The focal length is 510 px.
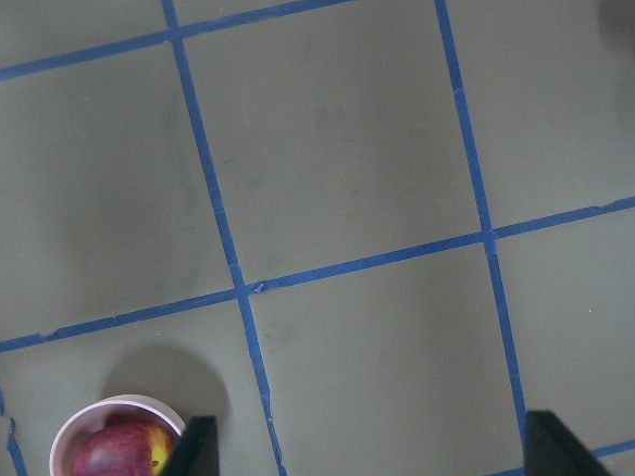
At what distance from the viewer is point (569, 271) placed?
18.47 inches

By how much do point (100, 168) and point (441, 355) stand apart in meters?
0.357

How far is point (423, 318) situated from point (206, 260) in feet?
0.686

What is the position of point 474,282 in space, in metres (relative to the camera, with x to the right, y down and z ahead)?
(0.147, 0.041, 0.469)

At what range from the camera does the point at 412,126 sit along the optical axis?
456 mm

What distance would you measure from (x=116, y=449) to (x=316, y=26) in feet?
1.311

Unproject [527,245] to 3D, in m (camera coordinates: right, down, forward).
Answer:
(0.196, 0.007, 0.466)

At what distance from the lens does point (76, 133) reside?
0.453m

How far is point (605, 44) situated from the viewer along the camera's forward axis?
1.478 ft

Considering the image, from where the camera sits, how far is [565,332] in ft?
1.557

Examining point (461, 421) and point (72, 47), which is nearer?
point (72, 47)

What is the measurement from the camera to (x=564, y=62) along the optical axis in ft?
1.482

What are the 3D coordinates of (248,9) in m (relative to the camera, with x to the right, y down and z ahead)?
(-0.060, -0.200, 0.445)

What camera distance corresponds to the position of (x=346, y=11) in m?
0.446

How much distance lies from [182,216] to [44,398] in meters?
0.216

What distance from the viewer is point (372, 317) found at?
47.1 centimetres

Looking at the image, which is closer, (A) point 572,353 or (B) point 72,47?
(B) point 72,47

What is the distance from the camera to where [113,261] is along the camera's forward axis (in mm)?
463

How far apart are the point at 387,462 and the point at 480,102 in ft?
1.148

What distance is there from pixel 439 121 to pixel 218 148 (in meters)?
0.201

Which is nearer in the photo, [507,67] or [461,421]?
[507,67]
